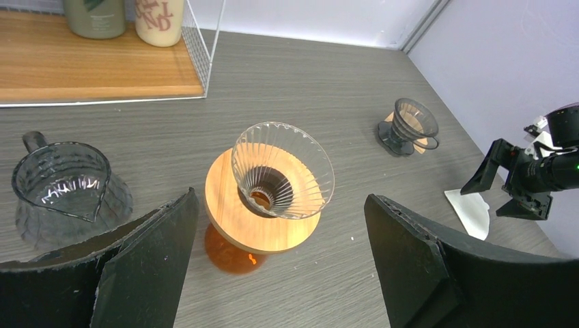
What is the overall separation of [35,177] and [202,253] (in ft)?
0.65

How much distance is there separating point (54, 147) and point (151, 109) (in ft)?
0.63

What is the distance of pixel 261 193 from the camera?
0.32 m

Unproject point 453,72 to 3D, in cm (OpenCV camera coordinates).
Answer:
(47.5, -26.9, 84.9)

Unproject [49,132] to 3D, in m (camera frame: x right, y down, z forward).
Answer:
(-0.322, -0.044, 0.391)

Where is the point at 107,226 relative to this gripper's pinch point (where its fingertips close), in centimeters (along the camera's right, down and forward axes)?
(-19.6, 4.9, 17.0)

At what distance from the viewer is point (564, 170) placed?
445 millimetres

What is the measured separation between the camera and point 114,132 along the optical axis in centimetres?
42.5

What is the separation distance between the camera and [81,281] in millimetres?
63

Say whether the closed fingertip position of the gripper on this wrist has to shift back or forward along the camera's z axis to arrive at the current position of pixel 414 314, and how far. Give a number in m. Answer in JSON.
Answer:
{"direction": "back", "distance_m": 0.054}

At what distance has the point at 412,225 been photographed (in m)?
0.10

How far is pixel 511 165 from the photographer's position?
528mm

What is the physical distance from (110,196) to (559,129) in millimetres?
630

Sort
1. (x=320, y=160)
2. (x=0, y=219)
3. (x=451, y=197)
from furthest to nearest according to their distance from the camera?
(x=451, y=197), (x=0, y=219), (x=320, y=160)

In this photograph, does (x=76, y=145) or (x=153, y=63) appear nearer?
(x=76, y=145)

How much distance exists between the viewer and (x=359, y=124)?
25.47 inches

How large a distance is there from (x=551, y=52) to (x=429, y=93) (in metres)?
0.27

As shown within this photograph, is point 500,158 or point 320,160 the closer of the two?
point 320,160

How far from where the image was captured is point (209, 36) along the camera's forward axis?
0.63 metres

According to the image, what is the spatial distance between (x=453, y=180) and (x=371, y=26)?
49.0 cm

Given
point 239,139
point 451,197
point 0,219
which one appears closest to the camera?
point 239,139

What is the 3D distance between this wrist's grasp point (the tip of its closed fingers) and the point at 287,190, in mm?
160

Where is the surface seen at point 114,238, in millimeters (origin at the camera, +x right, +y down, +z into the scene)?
(-52, 22, 87)

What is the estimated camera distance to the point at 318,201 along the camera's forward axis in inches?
10.88

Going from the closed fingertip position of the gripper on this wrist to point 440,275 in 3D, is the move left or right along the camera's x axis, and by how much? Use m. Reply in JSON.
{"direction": "right", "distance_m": 0.044}

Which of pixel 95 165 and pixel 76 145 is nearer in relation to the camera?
pixel 76 145

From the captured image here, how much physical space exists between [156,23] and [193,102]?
14.7 cm
